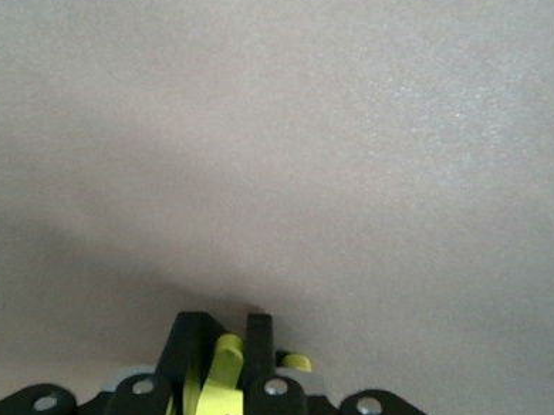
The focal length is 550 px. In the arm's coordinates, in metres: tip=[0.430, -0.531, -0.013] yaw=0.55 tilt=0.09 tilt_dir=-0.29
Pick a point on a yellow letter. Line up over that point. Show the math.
Yellow letter: pixel (220, 394)
Spot straight below the gripper: (224, 363)
Offset right in the picture ≈ -0.001 m
Offset up in the picture ≈ 0.001 m
Picture right, in the arm's axes = (cos(yaw), sin(yaw)) = (cos(0.55), sin(0.55)) = (0.853, 0.523)
Picture up, in the arm's axes = (-sin(yaw), cos(yaw)) = (-0.523, 0.853)
Move = offset right * picture right + offset up * picture up = -0.001 * (0.853, 0.523) + 0.001 * (-0.523, 0.853) = (-0.001, 0.000) m
Goal = tip + move = (0.430, -0.531) + (-0.001, 0.000) = (0.429, -0.531) m
Distance to move = sqrt((-0.001)^2 + 0.000^2) = 0.001 m
Already lined up (within 0.02 m)? 0.001 < 0.02, so yes
